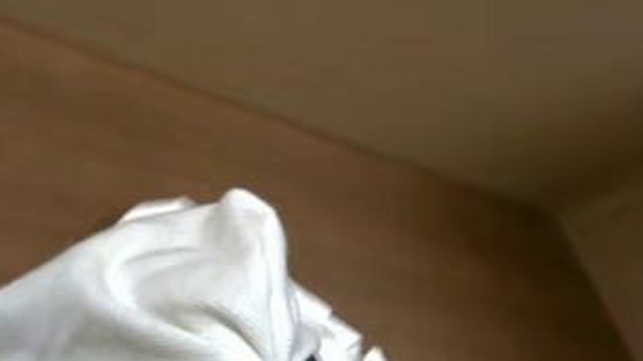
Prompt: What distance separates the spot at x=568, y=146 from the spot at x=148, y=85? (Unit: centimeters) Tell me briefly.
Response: ~63.7 cm

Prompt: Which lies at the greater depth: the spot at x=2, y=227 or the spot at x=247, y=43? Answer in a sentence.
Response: The spot at x=247, y=43 is further away.

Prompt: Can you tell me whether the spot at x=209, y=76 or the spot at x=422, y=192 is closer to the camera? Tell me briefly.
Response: the spot at x=209, y=76

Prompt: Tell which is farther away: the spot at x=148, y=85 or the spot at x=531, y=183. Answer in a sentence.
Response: The spot at x=531, y=183 is further away.

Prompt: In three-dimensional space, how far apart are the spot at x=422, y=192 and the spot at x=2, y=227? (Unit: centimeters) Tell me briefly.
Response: Looks like 58.3 cm.

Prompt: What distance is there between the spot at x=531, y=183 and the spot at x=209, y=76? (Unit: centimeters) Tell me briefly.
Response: Estimated: 59.5 cm.

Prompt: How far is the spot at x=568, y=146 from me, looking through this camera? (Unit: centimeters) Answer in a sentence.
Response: Its depth is about 93.3 cm.

